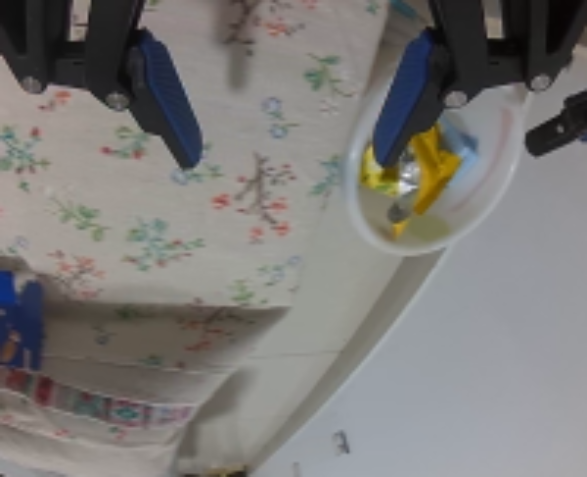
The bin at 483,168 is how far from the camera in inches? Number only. 11.0
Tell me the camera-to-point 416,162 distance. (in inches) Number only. 9.6
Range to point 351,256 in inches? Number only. 28.7
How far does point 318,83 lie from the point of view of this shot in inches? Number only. 6.1
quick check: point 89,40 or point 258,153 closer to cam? point 89,40
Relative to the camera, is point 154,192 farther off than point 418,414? no
